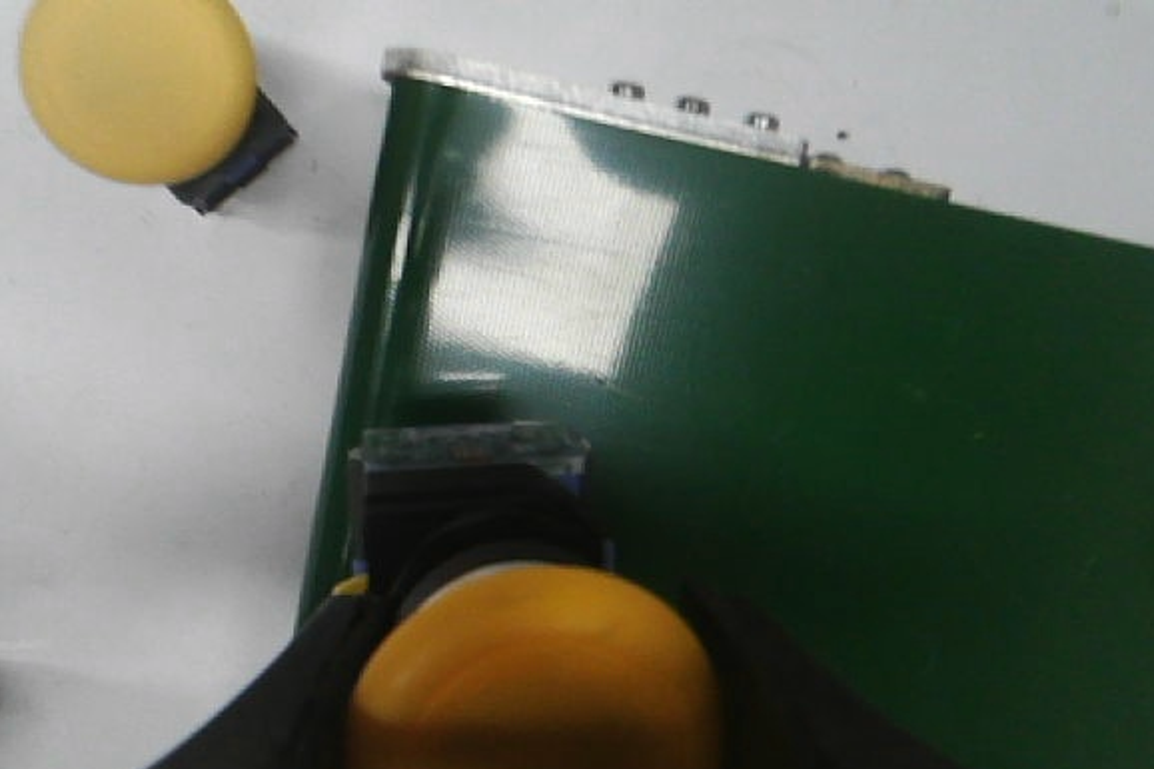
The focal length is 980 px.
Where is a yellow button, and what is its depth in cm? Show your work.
Position in the image: (138, 84)
Opposite edges: (24, 91), (254, 91)
Span in pixels = 254 − 24 = 230 px
Actual span ≈ 3.8 cm
Depth = focal length × actual span / span in pixels = 980 × 3.8 / 230 = 16.2 cm
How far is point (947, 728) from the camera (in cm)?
22.1
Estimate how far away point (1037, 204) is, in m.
0.274
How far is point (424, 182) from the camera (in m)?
0.182
